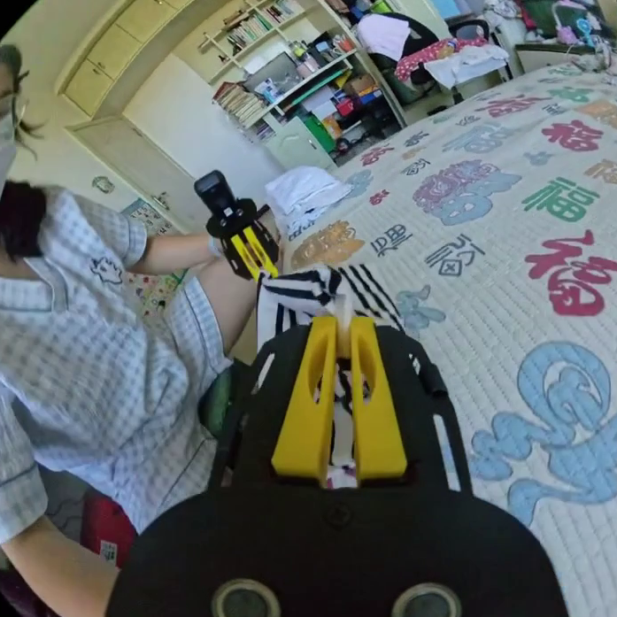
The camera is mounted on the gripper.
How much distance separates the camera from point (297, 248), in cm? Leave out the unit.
54.6

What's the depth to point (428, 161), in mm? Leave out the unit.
417

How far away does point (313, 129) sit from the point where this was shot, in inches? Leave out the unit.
69.4

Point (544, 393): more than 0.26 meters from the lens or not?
nope

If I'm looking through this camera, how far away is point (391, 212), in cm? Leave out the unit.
39.7

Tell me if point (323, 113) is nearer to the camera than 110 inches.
yep

